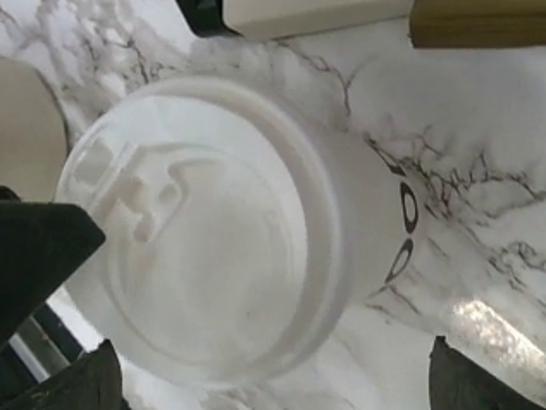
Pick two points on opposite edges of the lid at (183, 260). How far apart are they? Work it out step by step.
True span ≈ 7.6 cm
Endpoints: (183, 97), (183, 379)
Apparent span = 379 − 97 = 282 px
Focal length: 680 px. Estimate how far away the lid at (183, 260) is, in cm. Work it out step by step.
Distance = focal length × true span ÷ apparent span = 680 × 7.6 ÷ 282 = 18.3 cm
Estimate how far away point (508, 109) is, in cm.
25.3
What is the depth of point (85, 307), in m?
0.198
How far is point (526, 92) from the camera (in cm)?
24.9
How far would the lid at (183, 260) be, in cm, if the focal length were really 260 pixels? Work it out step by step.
Distance = focal length × true span ÷ apparent span = 260 × 7.6 ÷ 282 = 7.0 cm
